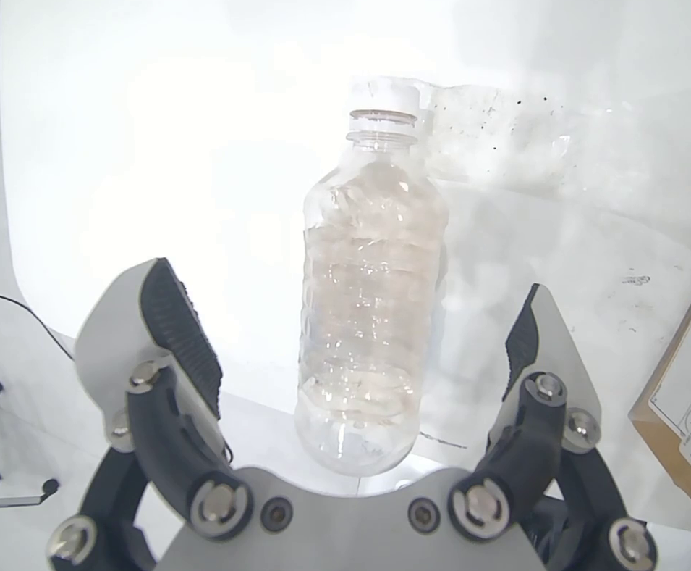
Q1. Camera-to-spot at pixel <424, 468> range?
A) 23.9 cm
B) 16.7 cm
C) 34.2 cm
A1. A

Q2. Which is nearer in depth, the spot at pixel <452, 469> or the spot at pixel <223, 330>?
A) the spot at pixel <452, 469>
B) the spot at pixel <223, 330>
A2. A

Q3. For this image, determine the depth of the spot at pixel <255, 103>.
A) 19.0 cm
B) 8.7 cm
A3. A

Q4. Figure out whether the spot at pixel <56, 364> or the spot at pixel <257, 233> is nearer the camera.
A) the spot at pixel <257, 233>
B) the spot at pixel <56, 364>
A4. A

Q5. Say whether the spot at pixel <58, 241> is located less than 11 cm from the camera that shot this.
A) No
B) Yes
A5. A

Q6. From the spot at pixel <58, 241>, how far is the spot at pixel <223, 330>?
A) 15.0 cm
B) 25.4 cm
A6. A

